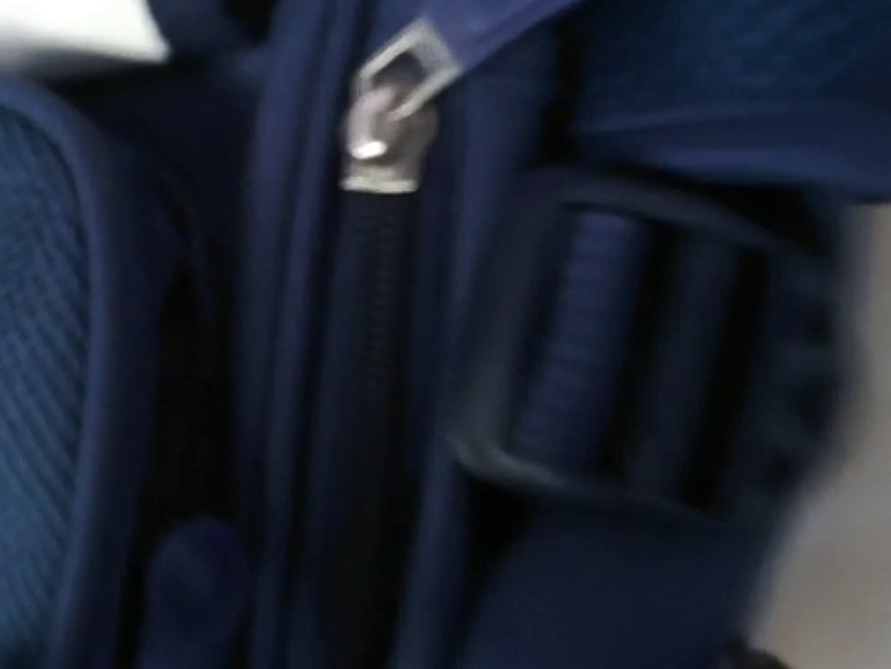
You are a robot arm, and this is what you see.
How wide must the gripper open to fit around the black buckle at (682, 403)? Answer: Approx. 40 millimeters.
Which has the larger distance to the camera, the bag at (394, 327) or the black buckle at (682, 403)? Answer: The bag.
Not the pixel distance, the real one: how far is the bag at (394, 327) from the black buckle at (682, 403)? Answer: Approx. 40 millimeters.
